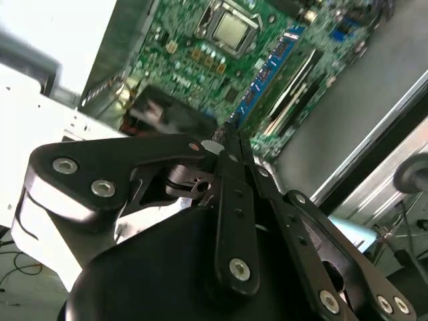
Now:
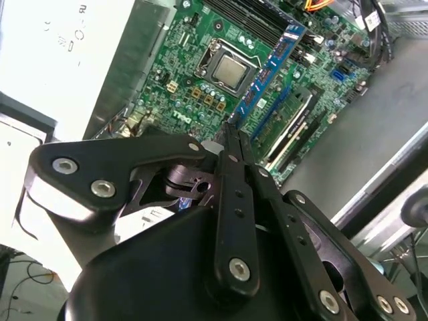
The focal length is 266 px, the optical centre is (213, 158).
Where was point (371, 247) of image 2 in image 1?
[364, 214]
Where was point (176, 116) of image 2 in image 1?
[175, 80]
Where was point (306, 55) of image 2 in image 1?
[307, 15]
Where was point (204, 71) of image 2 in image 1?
[204, 31]
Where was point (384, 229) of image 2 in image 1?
[377, 196]
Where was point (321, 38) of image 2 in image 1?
out of view
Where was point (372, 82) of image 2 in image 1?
[371, 43]
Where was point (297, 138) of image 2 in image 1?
[297, 101]
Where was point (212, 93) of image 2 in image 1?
[213, 54]
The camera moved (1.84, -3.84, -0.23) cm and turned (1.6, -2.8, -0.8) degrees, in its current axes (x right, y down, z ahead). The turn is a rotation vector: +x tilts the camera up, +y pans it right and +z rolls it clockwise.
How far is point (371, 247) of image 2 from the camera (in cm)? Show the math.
Same point in image 1: (364, 214)
Lens distortion: small
Without the rotation = (364, 214) rotated by (-1.6, 2.8, 0.8) degrees = (382, 226)
Parallax in y = 226 - 247 = -21 px
Pixels from centre = 226 - 158 = 68 px
Depth = (focal length * move down - pixels from centre * move ahead) / parallax = (266 * (-3.84) - 68 * (-0.23)) / (-21) = (-1021.44 - (-15.64)) / (-21) = -1005.8 / (-21) = 47.9 cm
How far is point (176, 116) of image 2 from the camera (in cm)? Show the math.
Same point in image 1: (175, 80)
Lens distortion: small
Without the rotation = (175, 80) rotated by (-1.6, 2.8, 0.8) degrees = (189, 88)
Parallax in y = 88 - 116 = -28 px
Pixels from centre = 88 - 158 = -70 px
Depth = (focal length * move down - pixels from centre * move ahead) / parallax = (266 * (-3.84) - (-70) * (-0.23)) / (-28) = (-1021.44 - 16.1) / (-28) = -1037.54 / (-28) = 37.1 cm
